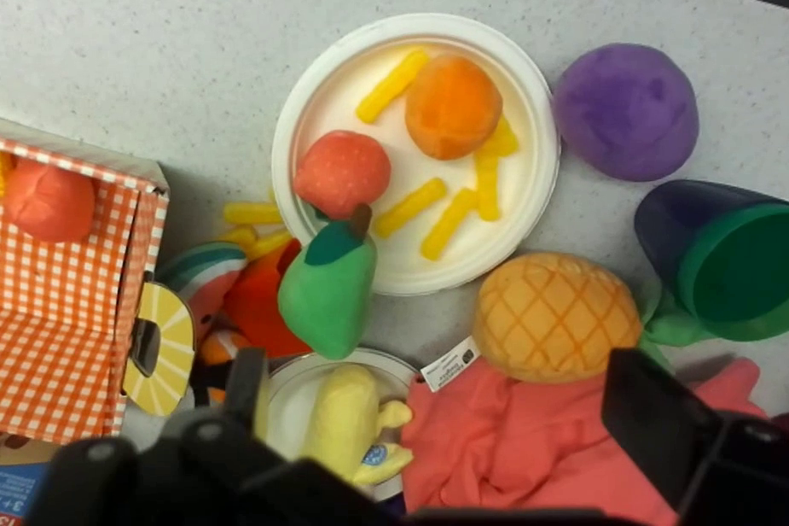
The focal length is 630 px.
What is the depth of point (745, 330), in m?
0.35
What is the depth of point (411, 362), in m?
0.47
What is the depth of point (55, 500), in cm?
9.7
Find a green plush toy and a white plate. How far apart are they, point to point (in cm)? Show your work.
Green plush toy: at (324, 295), depth ≈ 35.6 cm
White plate: at (350, 67), depth ≈ 36.7 cm
Offset across the image ≈ 13.5 cm
Depth offset = 36.7 - 35.6 = 1.1 cm
Distance = √(offset across the image² + depth offset²) = √(13.5² + 1.1²) = 13.5 cm
